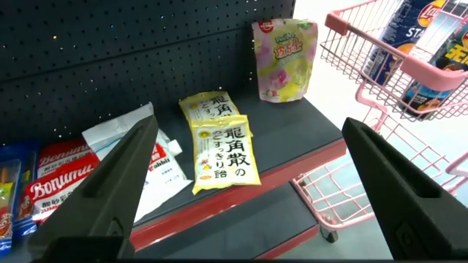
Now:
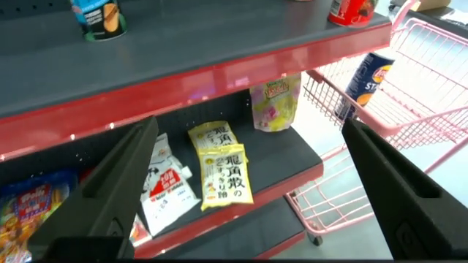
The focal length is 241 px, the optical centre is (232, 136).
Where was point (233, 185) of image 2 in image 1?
[234, 163]
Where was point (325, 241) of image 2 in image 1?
[341, 237]
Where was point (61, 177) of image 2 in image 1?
[13, 153]
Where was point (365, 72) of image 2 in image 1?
[408, 12]
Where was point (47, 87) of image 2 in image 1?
out of view
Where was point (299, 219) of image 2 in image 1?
[311, 211]
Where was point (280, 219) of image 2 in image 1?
[289, 211]
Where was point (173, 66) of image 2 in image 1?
out of view
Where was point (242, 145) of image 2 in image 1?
[245, 116]
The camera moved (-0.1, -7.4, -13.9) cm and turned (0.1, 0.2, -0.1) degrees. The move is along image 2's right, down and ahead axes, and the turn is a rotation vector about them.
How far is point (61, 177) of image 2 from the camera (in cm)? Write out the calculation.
In image 1: (13, 153)
Lens distortion: small
With the camera's turn undone = (13, 153) rotated by (-0.1, -0.2, 0.1) degrees = (11, 153)
Shift in x = 11 - 61 = -50 px
Pixels from centre = 11 - 232 = -221 px
Depth = (focal length · move right - pixels from centre · move ahead) / shift = (241 · (-0.1) - (-221) · (-13.9)) / (-50) = (-24.1 - 3071.9) / (-50) = -3096 / (-50) = 61.9 cm
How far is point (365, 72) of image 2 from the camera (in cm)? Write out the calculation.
In image 1: (408, 12)
Lens distortion: small
With the camera's turn undone = (408, 12) rotated by (-0.1, -0.2, 0.1) degrees = (407, 13)
Shift in y = 13 - 72 = -59 px
Pixels from centre = 13 - 136 = -123 px
Depth = (focal length · move down - pixels from centre · move ahead) / shift = (241 · (-7.4) - (-123) · (-13.9)) / (-59) = (-1783.4 - 1709.7) / (-59) = -3493.1 / (-59) = 59.2 cm
